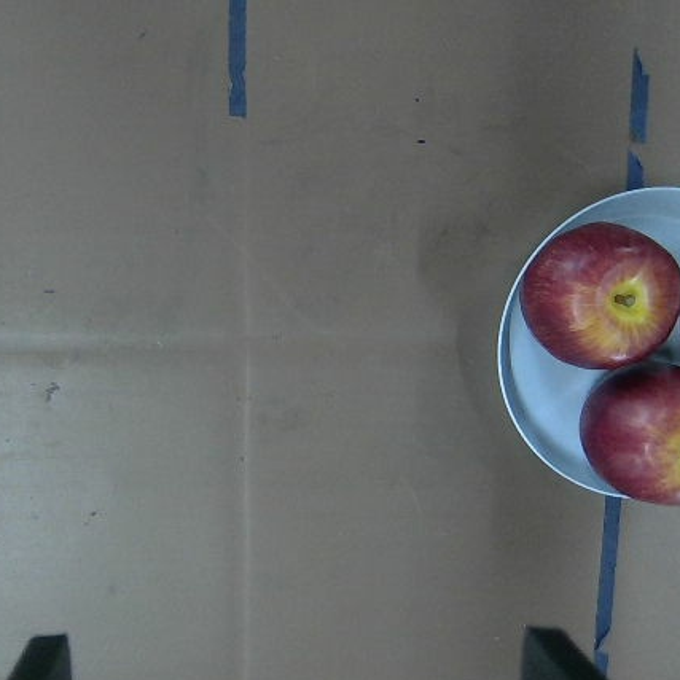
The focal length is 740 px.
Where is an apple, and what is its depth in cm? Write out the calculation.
Location: (604, 287)
Edge pixels: (549, 242), (655, 349)
Span in pixels = √((655 - 549)² + (349 - 242)²) = 151 px
Physical span ≈ 7.8 cm
Distance from the camera = focal length × physical span / span in pixels = 740 × 7.8 / 151 = 38.2 cm
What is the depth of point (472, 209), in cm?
44.0
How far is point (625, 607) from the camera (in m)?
0.474
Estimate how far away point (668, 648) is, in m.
0.478
